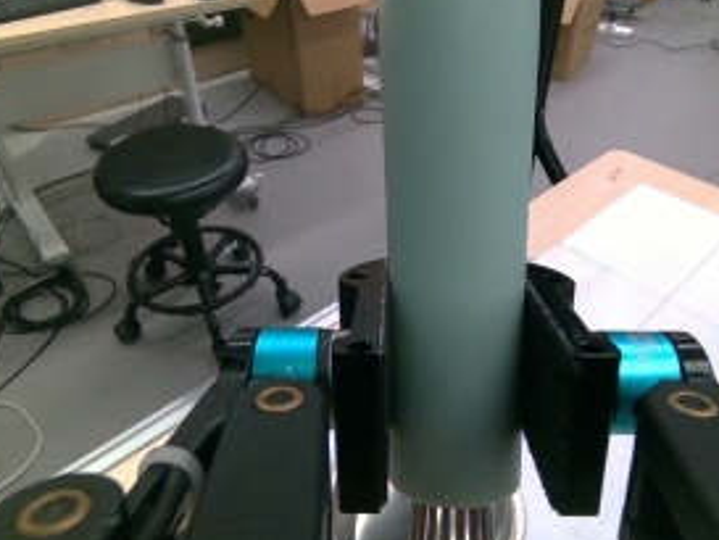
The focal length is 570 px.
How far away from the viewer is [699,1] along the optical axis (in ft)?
12.127

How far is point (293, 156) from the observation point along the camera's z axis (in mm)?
2122

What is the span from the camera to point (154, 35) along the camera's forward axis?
5.858 feet

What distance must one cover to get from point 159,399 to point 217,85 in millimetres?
1744

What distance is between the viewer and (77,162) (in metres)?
2.104

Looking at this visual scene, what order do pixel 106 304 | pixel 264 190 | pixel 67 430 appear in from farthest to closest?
pixel 264 190 > pixel 106 304 > pixel 67 430

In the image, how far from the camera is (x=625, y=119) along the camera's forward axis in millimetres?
2373

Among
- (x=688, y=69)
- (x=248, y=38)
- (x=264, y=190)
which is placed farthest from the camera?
(x=688, y=69)

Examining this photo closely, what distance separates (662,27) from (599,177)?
315.4 cm

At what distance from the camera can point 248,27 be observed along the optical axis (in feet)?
7.989

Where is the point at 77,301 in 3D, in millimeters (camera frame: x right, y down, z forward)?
(-722, 82, 1513)

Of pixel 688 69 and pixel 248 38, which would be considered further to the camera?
pixel 688 69

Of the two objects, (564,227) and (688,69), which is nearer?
(564,227)

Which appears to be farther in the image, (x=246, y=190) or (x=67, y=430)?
(x=246, y=190)

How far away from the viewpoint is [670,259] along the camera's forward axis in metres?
0.616

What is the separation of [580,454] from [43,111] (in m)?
1.931

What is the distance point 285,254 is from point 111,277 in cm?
47.6

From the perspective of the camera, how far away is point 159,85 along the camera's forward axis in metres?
1.856

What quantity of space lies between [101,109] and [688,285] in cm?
241.1

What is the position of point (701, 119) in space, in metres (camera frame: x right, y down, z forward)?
(1.468, -0.644, 2.361)

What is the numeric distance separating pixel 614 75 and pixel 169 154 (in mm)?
2338

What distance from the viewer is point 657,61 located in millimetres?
2863

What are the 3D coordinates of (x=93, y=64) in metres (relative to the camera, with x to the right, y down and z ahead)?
(-0.766, -0.593, 1.709)
